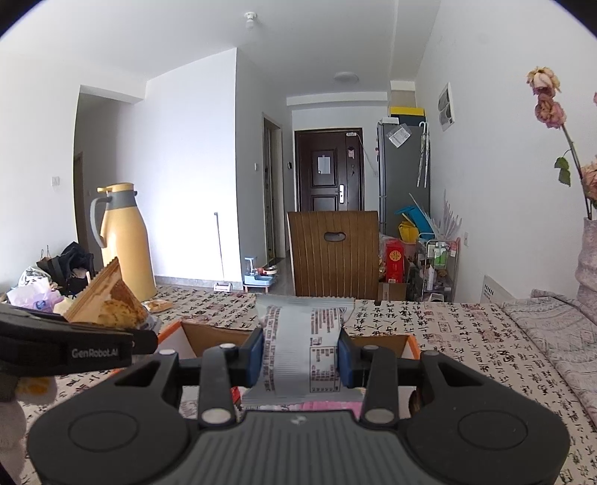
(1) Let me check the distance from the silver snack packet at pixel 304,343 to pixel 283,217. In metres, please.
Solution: Around 4.0 m.
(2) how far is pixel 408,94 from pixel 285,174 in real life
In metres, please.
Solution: roughly 2.2 m
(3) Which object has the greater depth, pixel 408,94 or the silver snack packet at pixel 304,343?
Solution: Pixel 408,94.
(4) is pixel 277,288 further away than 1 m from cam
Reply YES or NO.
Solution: YES.
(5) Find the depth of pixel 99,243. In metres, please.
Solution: It's about 0.5 m away.
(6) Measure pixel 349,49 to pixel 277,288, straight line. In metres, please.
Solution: Roughly 2.8 m.
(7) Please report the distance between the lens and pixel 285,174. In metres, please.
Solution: I'd estimate 4.1 m.
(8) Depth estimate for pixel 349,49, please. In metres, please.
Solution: 2.3 m, roughly.
